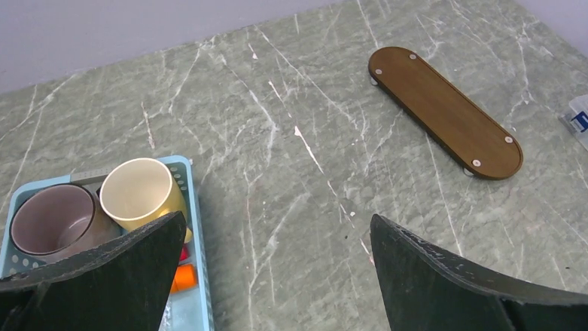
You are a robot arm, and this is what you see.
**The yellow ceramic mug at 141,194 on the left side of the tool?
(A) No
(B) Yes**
B

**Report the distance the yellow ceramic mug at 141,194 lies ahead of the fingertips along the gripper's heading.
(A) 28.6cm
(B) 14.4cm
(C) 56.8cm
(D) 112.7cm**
B

